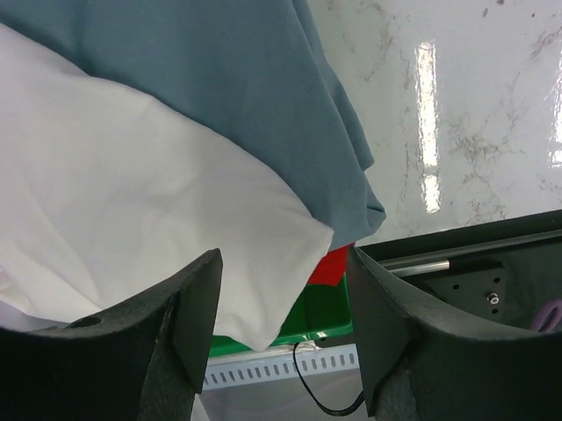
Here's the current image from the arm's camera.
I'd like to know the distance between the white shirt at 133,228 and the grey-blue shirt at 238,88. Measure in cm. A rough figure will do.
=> 10 centimeters
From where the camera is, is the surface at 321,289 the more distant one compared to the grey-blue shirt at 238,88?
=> yes
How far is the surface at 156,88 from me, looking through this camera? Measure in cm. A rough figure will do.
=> 19 centimeters
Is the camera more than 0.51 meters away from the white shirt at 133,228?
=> no
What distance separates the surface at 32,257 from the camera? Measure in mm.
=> 230 millimeters
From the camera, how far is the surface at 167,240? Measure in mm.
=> 203 millimeters
